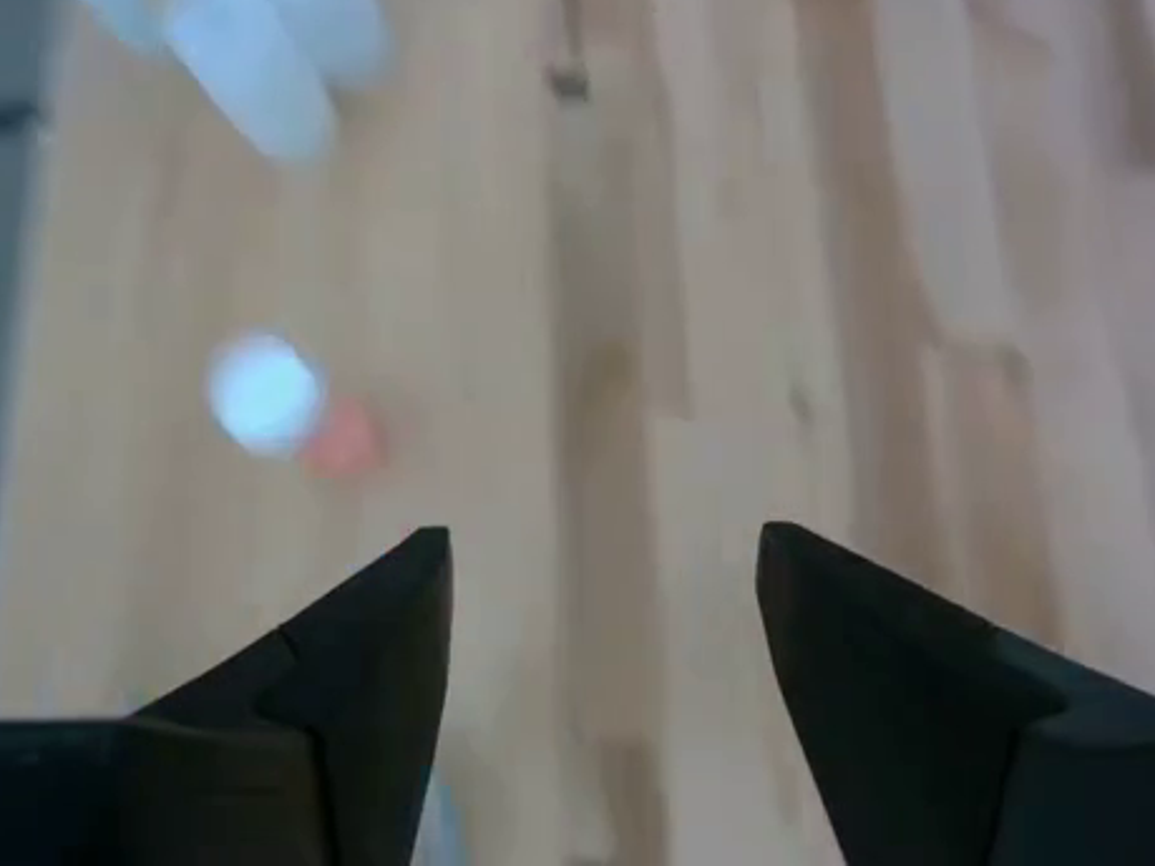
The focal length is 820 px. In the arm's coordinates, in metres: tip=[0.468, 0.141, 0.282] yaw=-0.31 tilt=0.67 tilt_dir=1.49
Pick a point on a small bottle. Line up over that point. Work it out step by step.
Small bottle: pixel (283, 416)
Where the gripper would land: (661, 641)
Gap right in the image ≈ -0.085 m
Gap up in the image ≈ 0.047 m
Image right, in the arm's axes = (cos(yaw), sin(yaw)) = (cos(-0.31), sin(-0.31)) = (0.952, -0.305)
Image up, in the arm's axes = (-sin(yaw), cos(yaw)) = (0.305, 0.952)
Move = gap right × image right + gap up × image up = -0.085 × (0.952, -0.305) + 0.047 × (0.305, 0.952) = (-0.067, 0.071) m
Goal = tip + move = (0.468, 0.141) + (-0.067, 0.071) = (0.401, 0.212) m
Length of the move = √((-0.067)² + 0.071²) = 0.098 m
Already lined up (within 0.02 m)? 0.098 ≥ 0.02, so no
